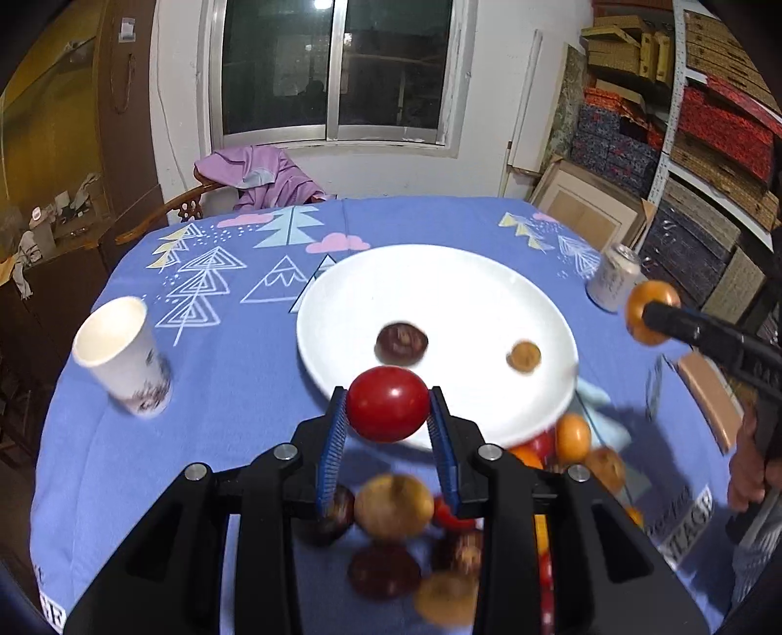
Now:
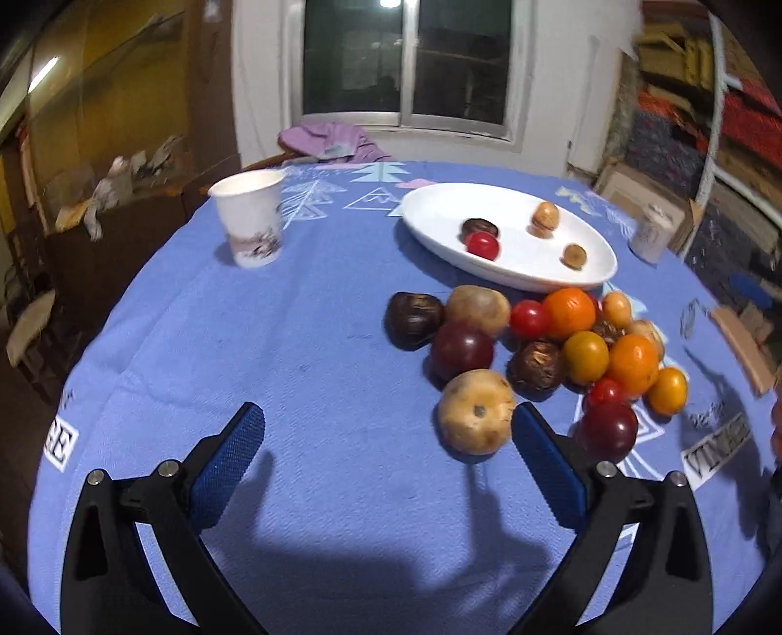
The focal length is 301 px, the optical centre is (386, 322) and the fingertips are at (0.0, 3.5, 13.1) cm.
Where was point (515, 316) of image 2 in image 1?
[439, 514]
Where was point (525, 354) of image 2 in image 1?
[453, 548]
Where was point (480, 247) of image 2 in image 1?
[390, 411]
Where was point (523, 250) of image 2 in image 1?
[457, 359]
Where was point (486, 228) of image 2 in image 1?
[409, 342]
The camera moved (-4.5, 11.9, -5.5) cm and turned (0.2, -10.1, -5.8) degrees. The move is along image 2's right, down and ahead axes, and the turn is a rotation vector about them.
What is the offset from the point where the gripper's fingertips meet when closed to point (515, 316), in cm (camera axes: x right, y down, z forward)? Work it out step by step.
Same point in image 1: (439, 514)
Lens distortion: too large to triangulate
Depth by eye ≈ 19.7 cm
Right of the camera ≈ 9.1 cm
Down from the camera ≈ -0.4 cm
Offset = (right, down, depth) - fingertips = (9.1, -0.4, 19.7) - (0.0, 3.5, 13.1) = (9.1, -3.9, 6.6) cm
If I closed now, would that point be between the fingertips? no
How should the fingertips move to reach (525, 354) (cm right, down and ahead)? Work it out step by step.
Same point in image 1: (453, 548)
Lens distortion: too large to triangulate
Depth by eye ≈ 18.0 cm
Right of the camera ≈ 9.1 cm
Down from the camera ≈ 2.1 cm
Offset = (right, down, depth) - fingertips = (9.1, 2.1, 18.0) - (0.0, 3.5, 13.1) = (9.1, -1.4, 4.9) cm
If I closed now, would that point be between the fingertips? no
